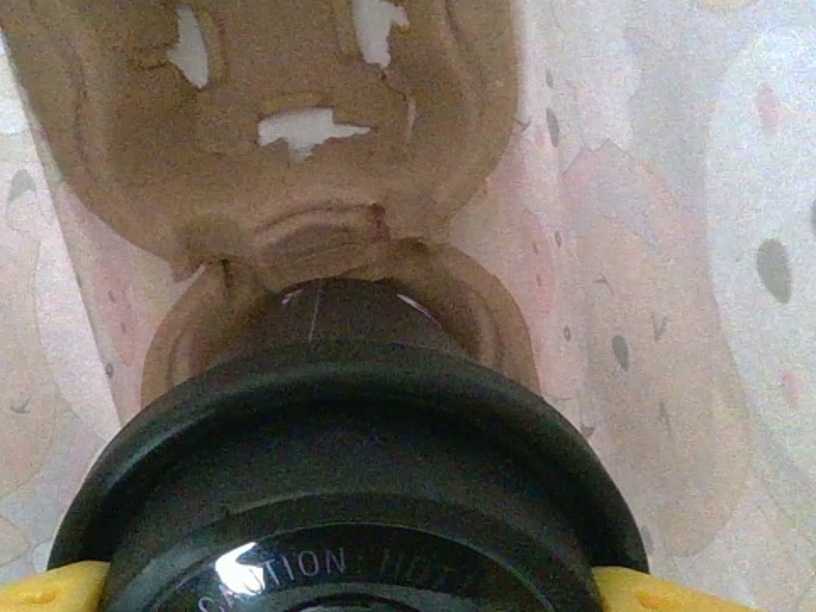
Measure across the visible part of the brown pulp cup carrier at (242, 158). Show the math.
Actual size ≈ 9.8 cm
Endpoints: (60, 166), (502, 148)
Size in pixels = sqrt((502 - 60)^2 + (166 - 148)^2) = 442 px
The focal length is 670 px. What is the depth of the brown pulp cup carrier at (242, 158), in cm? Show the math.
Distance from the camera = focal length * actual size / size in pixels = 670 * 9.8 / 442 = 14.9 cm
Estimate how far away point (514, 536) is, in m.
0.069
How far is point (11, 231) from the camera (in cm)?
14.5
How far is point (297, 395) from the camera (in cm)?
7.9
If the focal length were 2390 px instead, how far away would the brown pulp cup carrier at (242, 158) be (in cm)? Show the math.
Distance from the camera = focal length * actual size / size in pixels = 2390 * 9.8 / 442 = 53.0 cm
